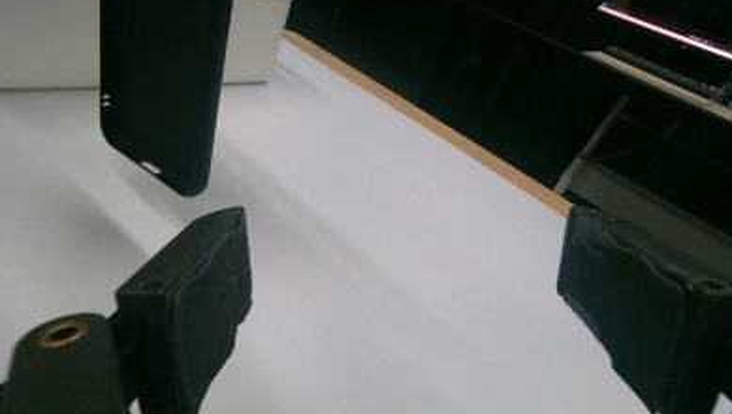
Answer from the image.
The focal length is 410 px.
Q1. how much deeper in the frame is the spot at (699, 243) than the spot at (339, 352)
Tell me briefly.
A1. by 1214 mm

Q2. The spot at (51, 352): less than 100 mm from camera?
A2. yes

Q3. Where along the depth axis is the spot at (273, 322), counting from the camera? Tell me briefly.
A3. It's about 214 mm away.

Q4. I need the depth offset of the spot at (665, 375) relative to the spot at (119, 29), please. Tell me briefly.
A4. My estimate is -115 mm.

